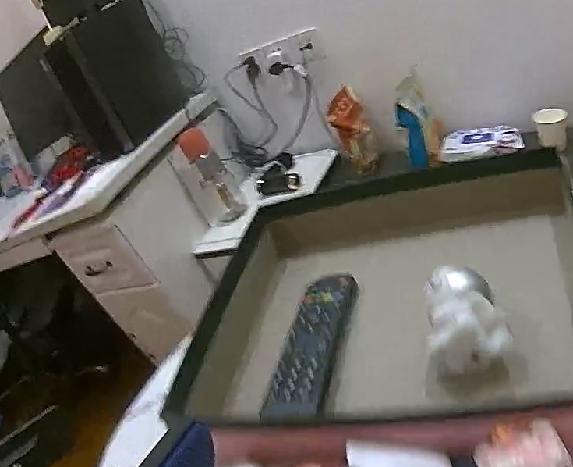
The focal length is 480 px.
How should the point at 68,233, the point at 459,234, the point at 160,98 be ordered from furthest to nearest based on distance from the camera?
the point at 160,98
the point at 68,233
the point at 459,234

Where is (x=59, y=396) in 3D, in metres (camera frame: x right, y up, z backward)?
(-1.029, -0.649, -1.852)

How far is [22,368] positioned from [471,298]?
1745mm

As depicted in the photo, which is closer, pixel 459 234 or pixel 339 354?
pixel 339 354

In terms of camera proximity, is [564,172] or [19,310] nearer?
[564,172]

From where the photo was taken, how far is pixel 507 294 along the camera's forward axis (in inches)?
12.22

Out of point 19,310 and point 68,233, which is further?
point 19,310

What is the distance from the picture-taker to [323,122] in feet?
4.305

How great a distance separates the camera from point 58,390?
1.852m

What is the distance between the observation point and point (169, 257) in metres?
1.184

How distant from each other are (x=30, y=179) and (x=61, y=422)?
1967 mm

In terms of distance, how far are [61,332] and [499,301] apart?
169.1 centimetres

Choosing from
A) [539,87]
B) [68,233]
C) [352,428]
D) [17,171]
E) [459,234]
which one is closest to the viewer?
[352,428]

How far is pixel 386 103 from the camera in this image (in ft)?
3.946

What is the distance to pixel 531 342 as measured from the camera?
0.883 ft

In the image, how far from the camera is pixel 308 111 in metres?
1.302

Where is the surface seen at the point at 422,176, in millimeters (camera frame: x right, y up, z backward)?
(113, 49, -393)

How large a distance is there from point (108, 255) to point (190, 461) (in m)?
1.107

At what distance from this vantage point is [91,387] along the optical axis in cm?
180.7

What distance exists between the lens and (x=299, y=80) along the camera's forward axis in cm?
124.6

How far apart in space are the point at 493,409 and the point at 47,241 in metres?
1.259

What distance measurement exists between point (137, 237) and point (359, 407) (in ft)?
3.003

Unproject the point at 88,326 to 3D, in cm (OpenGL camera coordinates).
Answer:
(-83.4, -34.6, -184.5)
